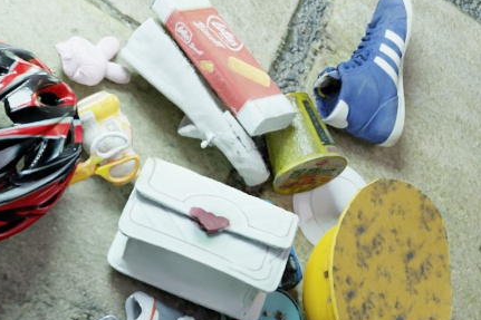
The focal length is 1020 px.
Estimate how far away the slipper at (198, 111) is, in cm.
127.4
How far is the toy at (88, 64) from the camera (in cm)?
123.9
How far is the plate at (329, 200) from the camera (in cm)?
138.0
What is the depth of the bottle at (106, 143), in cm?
121.7
